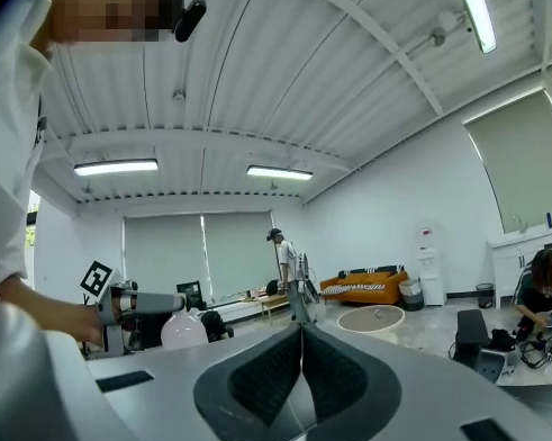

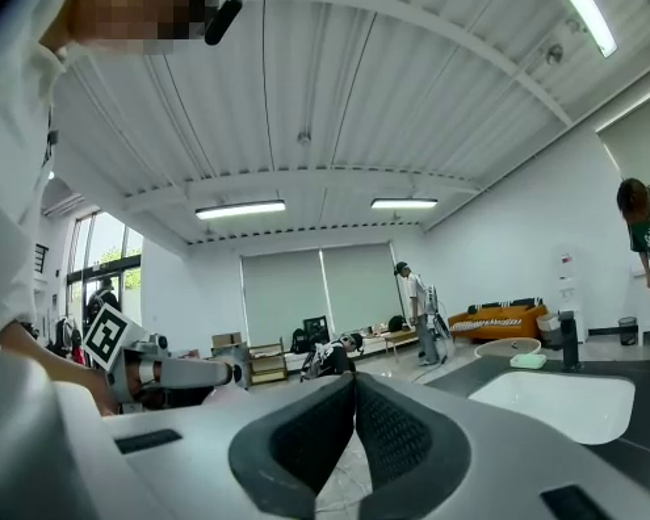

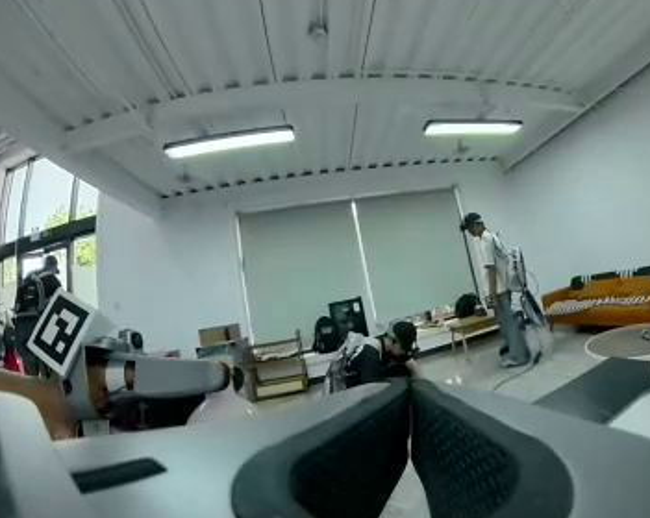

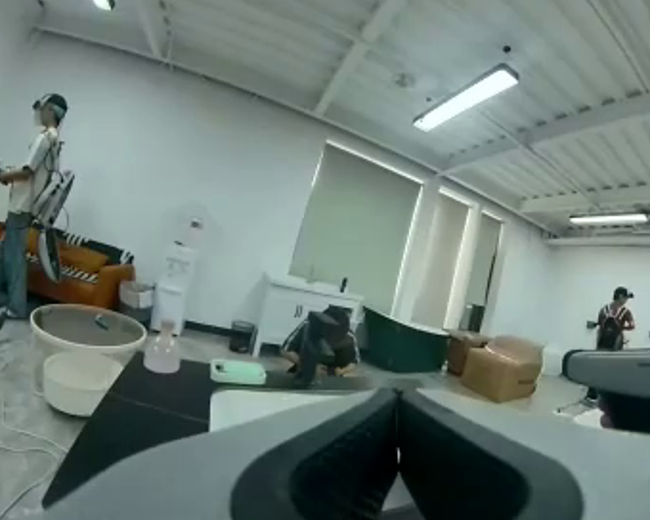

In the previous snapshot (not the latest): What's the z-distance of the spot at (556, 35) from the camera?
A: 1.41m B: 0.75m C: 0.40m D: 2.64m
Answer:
A
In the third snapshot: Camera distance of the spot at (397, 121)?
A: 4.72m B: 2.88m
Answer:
B
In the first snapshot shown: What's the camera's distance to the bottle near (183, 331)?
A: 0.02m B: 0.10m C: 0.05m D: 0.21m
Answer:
D
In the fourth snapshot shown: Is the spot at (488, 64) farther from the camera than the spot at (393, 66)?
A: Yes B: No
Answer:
B
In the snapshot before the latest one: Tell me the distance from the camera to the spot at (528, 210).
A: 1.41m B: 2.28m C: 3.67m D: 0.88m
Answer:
C
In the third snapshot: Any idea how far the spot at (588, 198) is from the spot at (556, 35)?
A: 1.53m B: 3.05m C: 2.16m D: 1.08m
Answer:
C
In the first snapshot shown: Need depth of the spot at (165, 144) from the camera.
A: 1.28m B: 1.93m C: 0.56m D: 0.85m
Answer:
B
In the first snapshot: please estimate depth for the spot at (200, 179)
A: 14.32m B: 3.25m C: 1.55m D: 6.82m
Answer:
B
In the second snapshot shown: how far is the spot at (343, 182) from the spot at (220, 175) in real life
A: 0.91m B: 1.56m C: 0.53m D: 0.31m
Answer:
B
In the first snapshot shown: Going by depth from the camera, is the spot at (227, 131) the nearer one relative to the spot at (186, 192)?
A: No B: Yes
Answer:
B
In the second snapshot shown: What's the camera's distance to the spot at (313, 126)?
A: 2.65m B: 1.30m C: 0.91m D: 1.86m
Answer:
D
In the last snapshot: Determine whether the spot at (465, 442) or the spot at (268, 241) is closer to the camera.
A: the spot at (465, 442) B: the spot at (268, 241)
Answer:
A
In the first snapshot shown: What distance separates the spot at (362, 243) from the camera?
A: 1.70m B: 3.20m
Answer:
B
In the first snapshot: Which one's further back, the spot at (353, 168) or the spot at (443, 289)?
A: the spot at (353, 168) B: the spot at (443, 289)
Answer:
A
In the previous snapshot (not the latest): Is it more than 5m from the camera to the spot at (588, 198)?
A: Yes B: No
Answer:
B
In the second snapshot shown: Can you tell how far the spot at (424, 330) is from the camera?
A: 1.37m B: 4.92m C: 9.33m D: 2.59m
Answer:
D
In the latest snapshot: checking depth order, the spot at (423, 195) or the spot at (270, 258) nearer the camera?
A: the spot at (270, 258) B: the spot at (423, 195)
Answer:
A
